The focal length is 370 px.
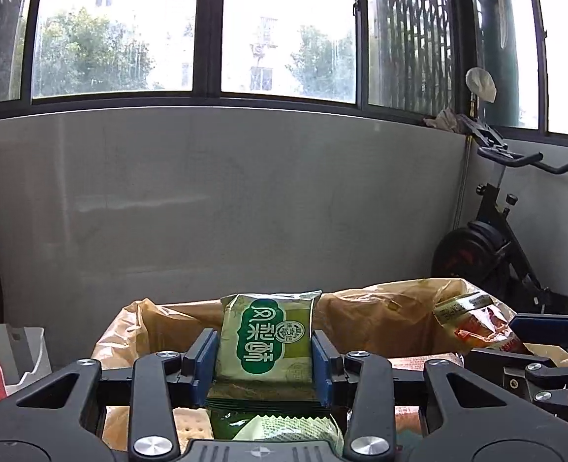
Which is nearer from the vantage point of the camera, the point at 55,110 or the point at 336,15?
the point at 55,110

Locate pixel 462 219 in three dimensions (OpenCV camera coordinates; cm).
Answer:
(98.0, -7.0, 184.6)

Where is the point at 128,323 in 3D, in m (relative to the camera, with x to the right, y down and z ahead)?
(-0.113, 0.067, 0.246)

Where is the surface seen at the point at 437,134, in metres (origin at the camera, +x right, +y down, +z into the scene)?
(0.787, -0.497, 1.727)

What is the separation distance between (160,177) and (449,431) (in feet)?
4.357

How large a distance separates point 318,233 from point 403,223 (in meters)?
0.485

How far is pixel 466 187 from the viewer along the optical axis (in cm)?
181.4

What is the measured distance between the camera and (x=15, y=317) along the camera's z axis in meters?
1.126

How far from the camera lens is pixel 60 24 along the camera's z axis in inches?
43.06

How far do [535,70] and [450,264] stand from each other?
115.6 centimetres

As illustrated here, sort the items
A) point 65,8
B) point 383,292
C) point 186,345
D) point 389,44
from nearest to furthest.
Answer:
point 186,345, point 383,292, point 65,8, point 389,44

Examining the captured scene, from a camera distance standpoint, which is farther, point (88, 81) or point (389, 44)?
point (389, 44)

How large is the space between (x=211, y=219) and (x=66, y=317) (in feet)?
2.297

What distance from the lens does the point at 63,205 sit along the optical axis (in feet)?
3.754

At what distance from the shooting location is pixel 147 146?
4.041ft

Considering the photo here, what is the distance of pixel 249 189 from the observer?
1424mm

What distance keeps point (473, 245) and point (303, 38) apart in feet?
3.956

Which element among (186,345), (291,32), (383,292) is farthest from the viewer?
(291,32)

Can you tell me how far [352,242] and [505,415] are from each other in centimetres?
162.9

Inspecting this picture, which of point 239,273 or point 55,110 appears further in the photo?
point 239,273

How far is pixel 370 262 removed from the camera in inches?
68.39

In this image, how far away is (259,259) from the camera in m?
1.507

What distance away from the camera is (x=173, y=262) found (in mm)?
1362
